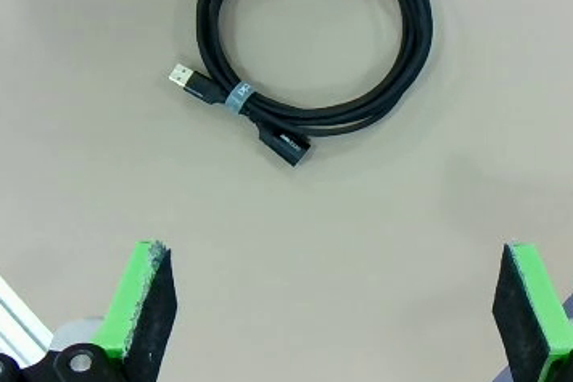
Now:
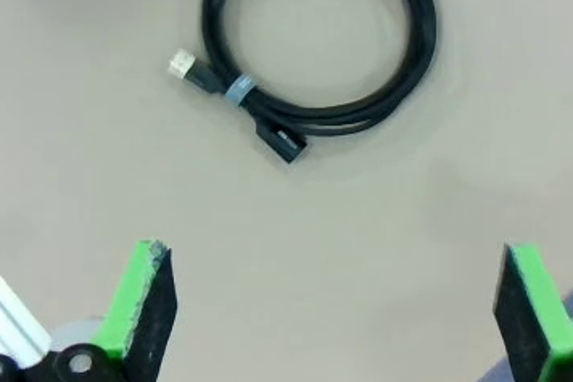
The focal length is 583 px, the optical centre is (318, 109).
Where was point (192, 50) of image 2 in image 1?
[189, 63]
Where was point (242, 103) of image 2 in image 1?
[242, 111]
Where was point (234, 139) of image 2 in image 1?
[236, 146]
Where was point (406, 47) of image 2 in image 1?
[402, 43]
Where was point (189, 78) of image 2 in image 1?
[187, 90]
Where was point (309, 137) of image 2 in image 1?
[312, 139]
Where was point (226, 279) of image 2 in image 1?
[242, 287]
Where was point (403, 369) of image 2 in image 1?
[426, 365]
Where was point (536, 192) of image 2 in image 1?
[547, 175]
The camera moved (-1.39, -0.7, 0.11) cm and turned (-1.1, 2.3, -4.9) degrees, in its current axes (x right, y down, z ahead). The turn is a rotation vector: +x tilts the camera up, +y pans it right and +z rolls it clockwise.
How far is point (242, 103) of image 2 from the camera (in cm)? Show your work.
Same point in image 1: (242, 111)
Lens distortion: small
Corrected for the turn = (242, 111) rotated by (1.1, -2.3, 4.9) degrees = (219, 92)
Disparity in x = 219 − 242 = -23 px
Pixels from centre = 219 − 318 = -99 px
Depth = (focal length × move right − pixels from centre × move ahead) / disparity = (583 × (-1.39) − (-99) × 0.11) / (-23) = (-810.37 − (-10.89)) / (-23) = -799.48 / (-23) = 34.8 cm
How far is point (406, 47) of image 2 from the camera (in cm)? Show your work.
Same point in image 1: (402, 43)
Lens distortion: small
Corrected for the turn = (402, 43) rotated by (1.1, -2.3, 4.9) degrees = (384, 38)
Disparity in x = 384 − 406 = -22 px
Pixels from centre = 384 − 318 = 66 px
Depth = (focal length × move right − pixels from centre × move ahead) / disparity = (583 × (-1.39) − 66 × 0.11) / (-22) = (-810.37 − 7.26) / (-22) = -817.63 / (-22) = 37.2 cm
